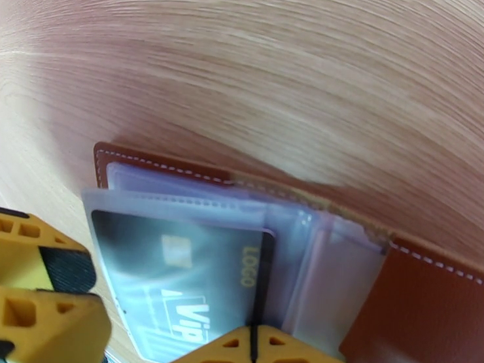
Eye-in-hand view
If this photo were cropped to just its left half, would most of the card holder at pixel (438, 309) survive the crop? No
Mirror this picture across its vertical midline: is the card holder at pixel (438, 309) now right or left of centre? Left
